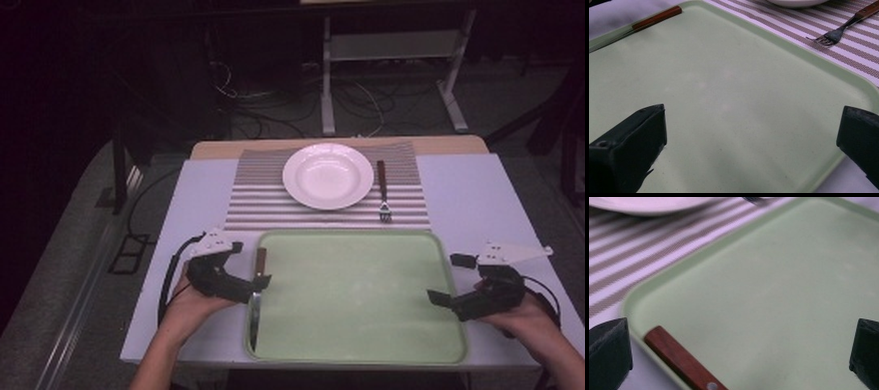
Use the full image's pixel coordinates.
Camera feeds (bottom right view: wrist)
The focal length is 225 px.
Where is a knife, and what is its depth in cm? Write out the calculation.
Location: (702, 382)
Edges: (695, 389), (710, 374)
Apparent span = sqrt((710 - 695)^2 + (389 - 374)^2) = 21 px
True span: about 1.4 cm
Depth = focal length * true span / apparent span = 225 * 1.4 / 21 = 15.0 cm
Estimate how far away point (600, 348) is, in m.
0.067
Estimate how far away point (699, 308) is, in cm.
19.4
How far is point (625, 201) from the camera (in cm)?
28.5
